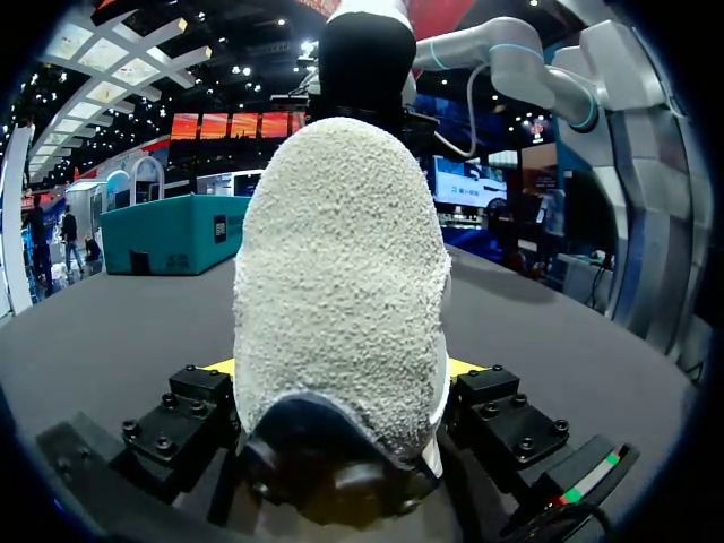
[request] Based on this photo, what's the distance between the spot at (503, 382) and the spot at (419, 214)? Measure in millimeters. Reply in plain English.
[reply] The spot at (503, 382) and the spot at (419, 214) sit about 61mm from each other.
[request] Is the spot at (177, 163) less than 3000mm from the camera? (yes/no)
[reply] No.
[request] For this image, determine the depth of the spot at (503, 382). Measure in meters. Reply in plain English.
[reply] Looking through the camera, the spot at (503, 382) is about 0.061m away.
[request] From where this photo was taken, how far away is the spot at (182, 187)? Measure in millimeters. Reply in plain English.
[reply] The z-distance from the camera to the spot at (182, 187) is 4085mm.
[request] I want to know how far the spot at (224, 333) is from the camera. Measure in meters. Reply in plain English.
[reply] The spot at (224, 333) is at a depth of 0.192m.
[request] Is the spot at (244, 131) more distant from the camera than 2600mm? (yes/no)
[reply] Yes.
